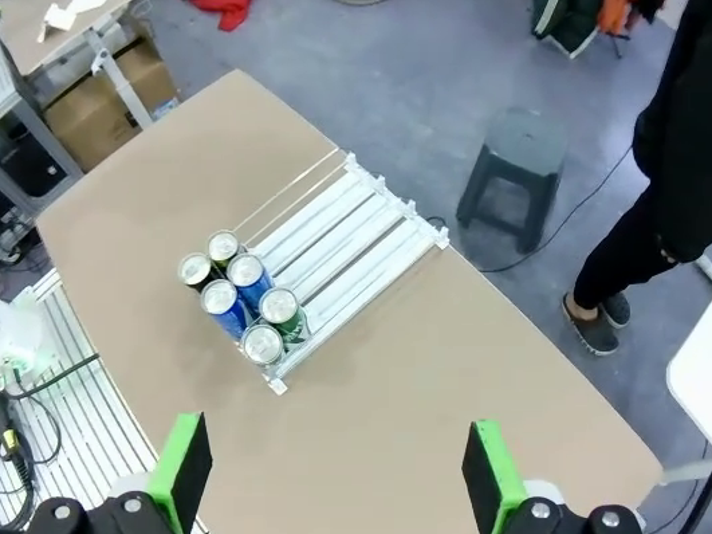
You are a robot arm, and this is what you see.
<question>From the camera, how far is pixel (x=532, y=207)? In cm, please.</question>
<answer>The distance between the camera and pixel (x=532, y=207) comes out to 156 centimetres.</answer>
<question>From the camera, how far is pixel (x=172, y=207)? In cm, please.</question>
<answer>The distance between the camera and pixel (x=172, y=207) comes out to 89 centimetres.</answer>
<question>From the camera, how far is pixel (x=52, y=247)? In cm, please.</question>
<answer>The distance between the camera and pixel (x=52, y=247) comes out to 88 centimetres.</answer>
